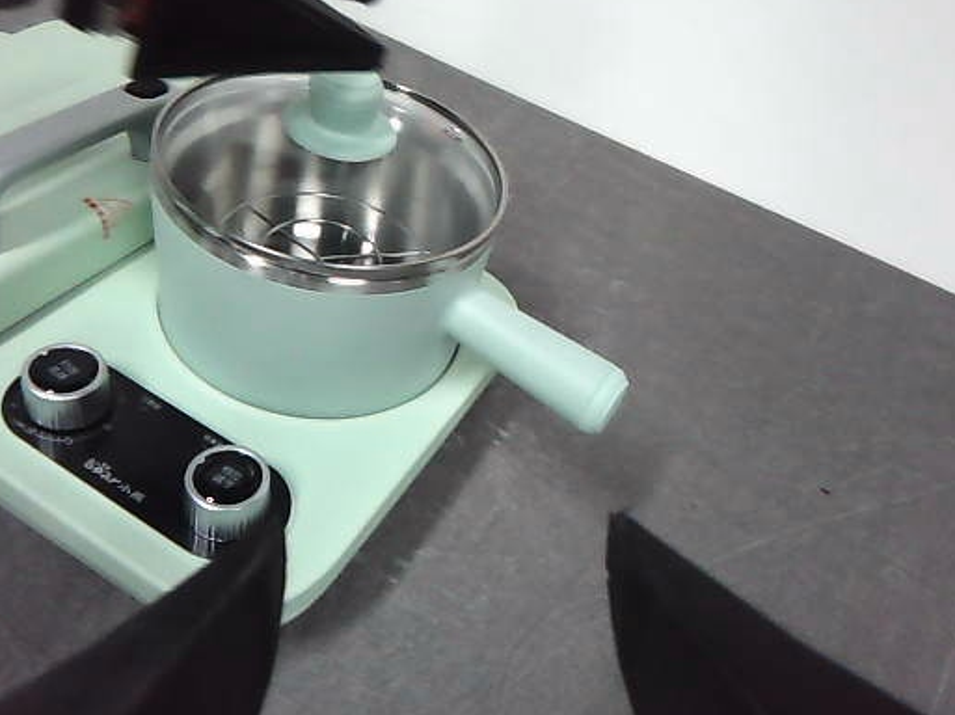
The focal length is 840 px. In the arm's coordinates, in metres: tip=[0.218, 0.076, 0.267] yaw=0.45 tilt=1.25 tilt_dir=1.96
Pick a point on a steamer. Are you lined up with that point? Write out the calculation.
Steamer: pixel (322, 313)
Going straight down, the gripper lands: below the image
Error right in the image ~ -0.031 m
Error up in the image ~ 0.193 m
Image right, in the arm's axes = (cos(yaw), sin(yaw)) = (cos(0.45), sin(0.45)) = (0.900, 0.435)
Image up, in the arm's axes = (-sin(yaw), cos(yaw)) = (-0.435, 0.900)
Move = error right * image right + error up * image up = -0.031 * (0.900, 0.435) + 0.193 * (-0.435, 0.900) = (-0.112, 0.160) m
Target = tip + move = (0.218, 0.076) + (-0.112, 0.160) = (0.106, 0.236) m
Length of the move = sqrt((-0.112)**2 + 0.160**2) = 0.195 m
Lined up (within 0.02 m)? 0.195 >= 0.02, so no
